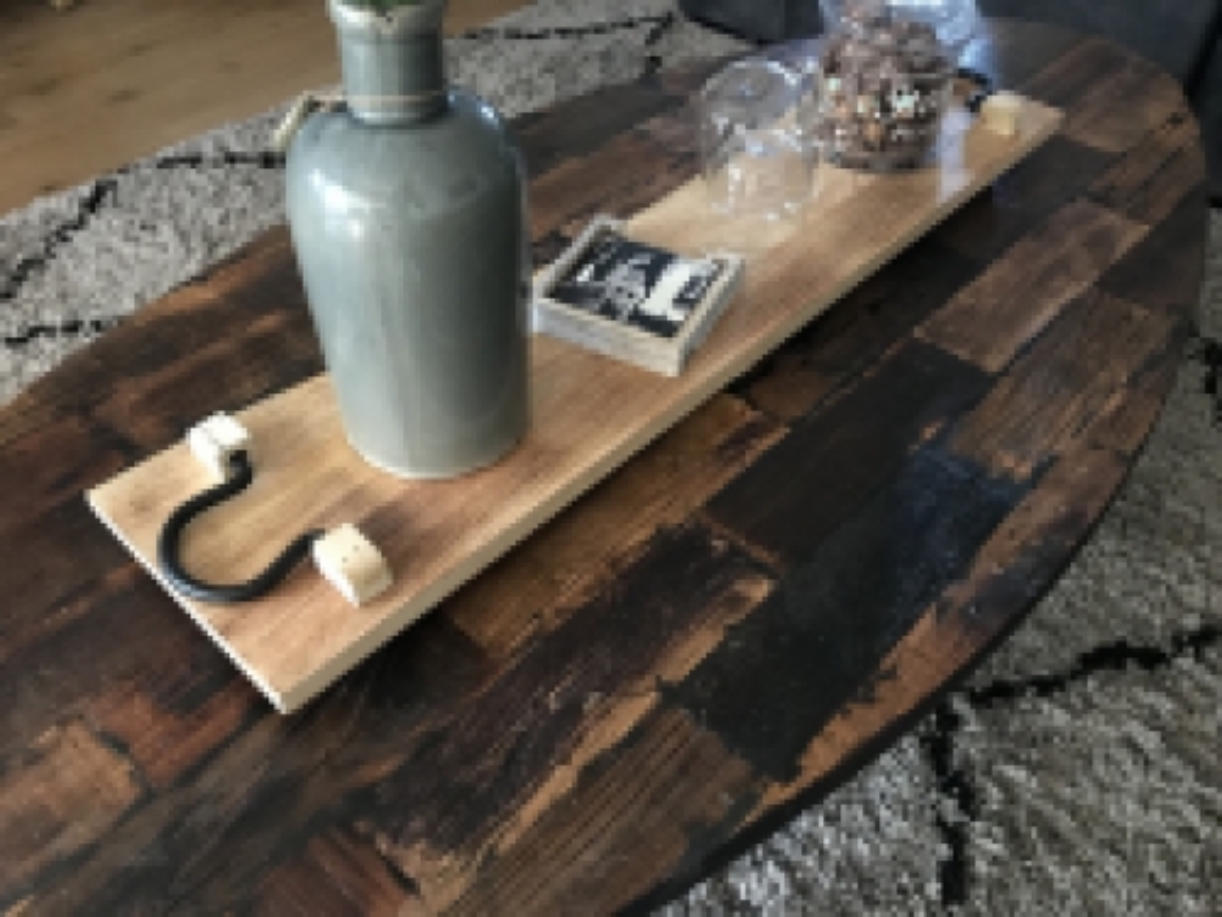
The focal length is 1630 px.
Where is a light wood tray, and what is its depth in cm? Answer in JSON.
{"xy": [558, 431], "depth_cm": 97.3}
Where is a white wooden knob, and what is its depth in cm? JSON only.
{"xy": [353, 563], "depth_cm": 86.7}
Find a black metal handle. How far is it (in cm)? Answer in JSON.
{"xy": [196, 509], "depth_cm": 91.2}
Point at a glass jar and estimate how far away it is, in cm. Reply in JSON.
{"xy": [756, 138], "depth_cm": 121.2}
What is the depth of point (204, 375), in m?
1.031
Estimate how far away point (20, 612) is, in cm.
88.6
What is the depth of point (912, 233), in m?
1.156
